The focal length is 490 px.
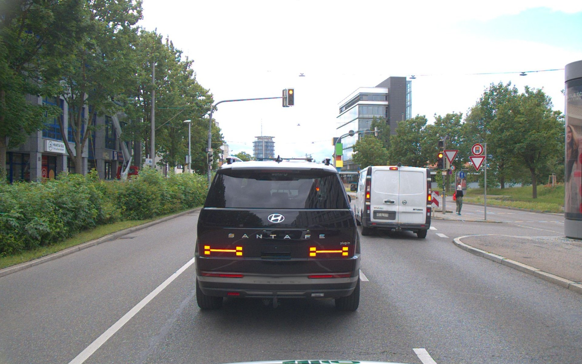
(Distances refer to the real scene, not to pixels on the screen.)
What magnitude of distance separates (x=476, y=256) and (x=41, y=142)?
2924cm

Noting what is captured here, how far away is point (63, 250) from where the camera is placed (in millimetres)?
10891

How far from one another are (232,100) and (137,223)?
1351cm

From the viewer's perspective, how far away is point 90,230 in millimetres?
14347

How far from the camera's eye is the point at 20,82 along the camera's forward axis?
1901cm

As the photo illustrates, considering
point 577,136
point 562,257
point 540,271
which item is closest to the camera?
point 540,271

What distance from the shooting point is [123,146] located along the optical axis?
42268 millimetres

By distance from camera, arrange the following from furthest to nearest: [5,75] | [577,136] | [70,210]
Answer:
[5,75] > [577,136] > [70,210]

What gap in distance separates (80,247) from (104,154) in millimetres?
33160

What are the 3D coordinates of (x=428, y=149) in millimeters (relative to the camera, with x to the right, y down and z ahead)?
(16201, -3498, 59824)

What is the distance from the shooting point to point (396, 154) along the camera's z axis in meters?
67.1

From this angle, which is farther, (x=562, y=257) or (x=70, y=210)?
(x=70, y=210)

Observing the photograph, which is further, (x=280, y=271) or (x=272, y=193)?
(x=272, y=193)

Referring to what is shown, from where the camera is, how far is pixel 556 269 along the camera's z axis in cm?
825

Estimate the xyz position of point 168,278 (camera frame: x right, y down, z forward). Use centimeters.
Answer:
(-201, 149, 770)

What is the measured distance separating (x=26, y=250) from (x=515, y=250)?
34.6ft

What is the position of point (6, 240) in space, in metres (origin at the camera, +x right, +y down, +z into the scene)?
(-5.64, 1.14, 9.53)

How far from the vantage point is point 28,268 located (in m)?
9.10

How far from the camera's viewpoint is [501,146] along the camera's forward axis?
46421mm

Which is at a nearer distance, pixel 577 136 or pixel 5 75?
pixel 577 136

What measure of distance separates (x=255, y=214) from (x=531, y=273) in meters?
5.77

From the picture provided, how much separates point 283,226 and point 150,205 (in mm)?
14074

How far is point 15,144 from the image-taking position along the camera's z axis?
66.0 feet
